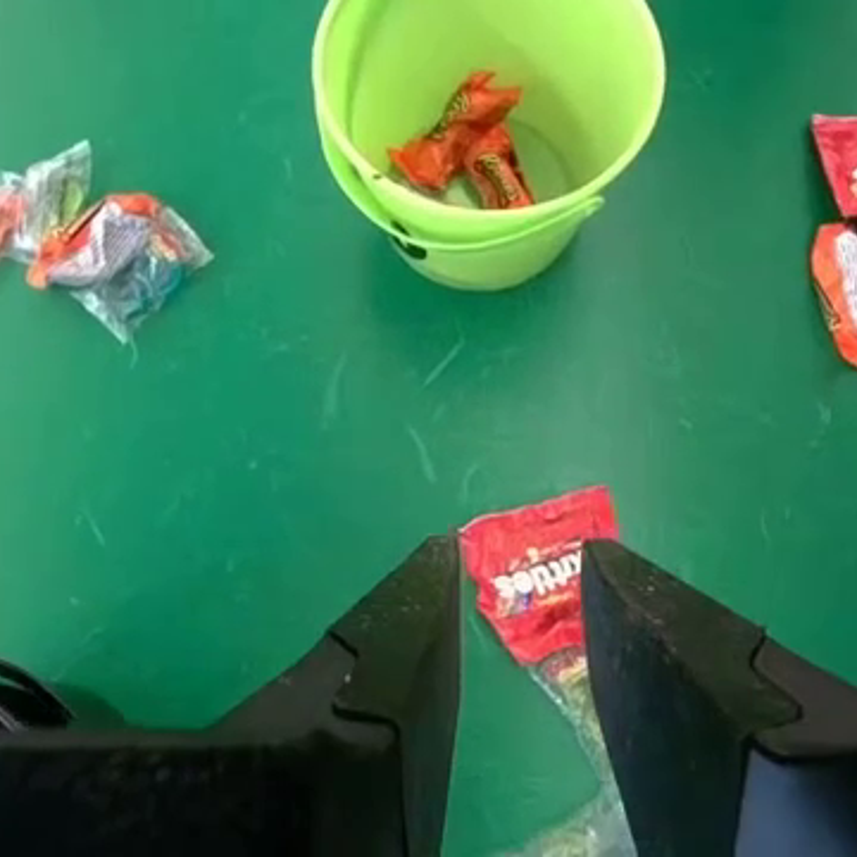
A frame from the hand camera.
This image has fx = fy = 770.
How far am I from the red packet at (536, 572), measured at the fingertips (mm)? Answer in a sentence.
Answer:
The red packet at (536, 572) lies roughly 275 mm from the fingertips.
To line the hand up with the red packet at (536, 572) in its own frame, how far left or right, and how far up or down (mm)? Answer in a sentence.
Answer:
The in-plane displacement from the gripper axis to the red packet at (536, 572) amounts to 29 mm right and 136 mm down.
